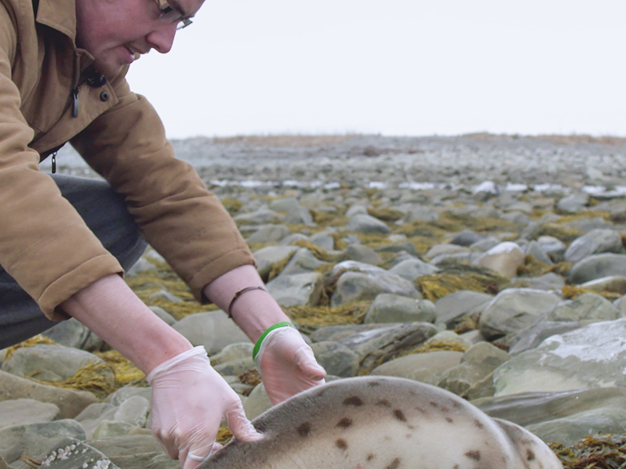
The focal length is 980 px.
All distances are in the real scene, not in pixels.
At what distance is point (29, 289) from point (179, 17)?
88 cm

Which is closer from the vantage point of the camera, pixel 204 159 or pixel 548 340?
pixel 548 340

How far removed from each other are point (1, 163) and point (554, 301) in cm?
367

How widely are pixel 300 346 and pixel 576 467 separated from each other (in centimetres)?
91

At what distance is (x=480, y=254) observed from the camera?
26.0 ft

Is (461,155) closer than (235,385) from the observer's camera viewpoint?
No

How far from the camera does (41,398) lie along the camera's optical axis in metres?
3.99

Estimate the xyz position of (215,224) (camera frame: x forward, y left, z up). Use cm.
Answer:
(285, 29, 3)

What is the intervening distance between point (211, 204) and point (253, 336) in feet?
1.35

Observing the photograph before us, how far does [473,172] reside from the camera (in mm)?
21723

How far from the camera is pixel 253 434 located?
2155mm

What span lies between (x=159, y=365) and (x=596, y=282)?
486 centimetres

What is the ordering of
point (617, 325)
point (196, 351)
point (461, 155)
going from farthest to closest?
point (461, 155) > point (617, 325) > point (196, 351)

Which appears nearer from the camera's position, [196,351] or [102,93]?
[196,351]

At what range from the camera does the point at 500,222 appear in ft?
36.1

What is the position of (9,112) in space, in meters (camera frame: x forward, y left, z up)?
(2.10, 0.66, 0.26)

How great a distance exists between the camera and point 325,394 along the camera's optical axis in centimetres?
228

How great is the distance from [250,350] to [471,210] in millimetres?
8475

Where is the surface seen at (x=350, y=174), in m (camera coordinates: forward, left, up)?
(21.65, -0.81, 1.32)

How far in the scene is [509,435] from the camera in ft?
8.16

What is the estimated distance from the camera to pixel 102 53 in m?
2.58

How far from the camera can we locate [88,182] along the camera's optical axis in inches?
110

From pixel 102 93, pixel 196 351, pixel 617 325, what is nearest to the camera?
pixel 196 351
